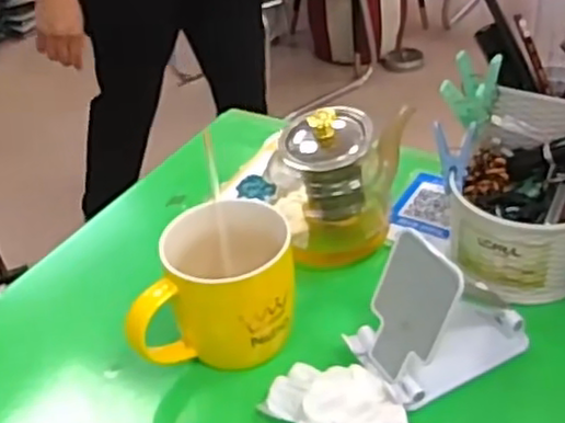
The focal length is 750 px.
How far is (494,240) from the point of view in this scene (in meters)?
0.518

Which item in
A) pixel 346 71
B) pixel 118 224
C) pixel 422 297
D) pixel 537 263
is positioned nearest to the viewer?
pixel 422 297

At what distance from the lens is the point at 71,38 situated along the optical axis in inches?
45.59

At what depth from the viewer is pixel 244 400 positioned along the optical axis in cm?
49.5

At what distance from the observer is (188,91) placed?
243.8 centimetres

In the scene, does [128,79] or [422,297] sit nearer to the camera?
[422,297]

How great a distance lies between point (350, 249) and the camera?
1.974 ft

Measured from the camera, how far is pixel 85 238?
631 mm

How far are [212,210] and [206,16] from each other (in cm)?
95.3

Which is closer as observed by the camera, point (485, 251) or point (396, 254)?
point (396, 254)

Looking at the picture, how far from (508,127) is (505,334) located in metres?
0.168

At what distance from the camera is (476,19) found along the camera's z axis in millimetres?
2352

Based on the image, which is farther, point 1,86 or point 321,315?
point 1,86

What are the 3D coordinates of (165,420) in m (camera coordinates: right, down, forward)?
(-0.077, 0.137, 0.495)

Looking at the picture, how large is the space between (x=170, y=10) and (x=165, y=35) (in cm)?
5.0

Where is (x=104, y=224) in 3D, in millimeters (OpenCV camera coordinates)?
(-153, 11, 648)

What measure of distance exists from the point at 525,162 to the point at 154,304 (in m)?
0.306

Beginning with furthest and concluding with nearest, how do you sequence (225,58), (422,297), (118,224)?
(225,58)
(118,224)
(422,297)

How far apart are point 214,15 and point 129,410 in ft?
3.354

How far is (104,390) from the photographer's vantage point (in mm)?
514

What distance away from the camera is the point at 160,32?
1.397m

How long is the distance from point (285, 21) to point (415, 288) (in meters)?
2.258

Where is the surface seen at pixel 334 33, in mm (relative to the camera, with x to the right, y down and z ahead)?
(167, -571, 2383)
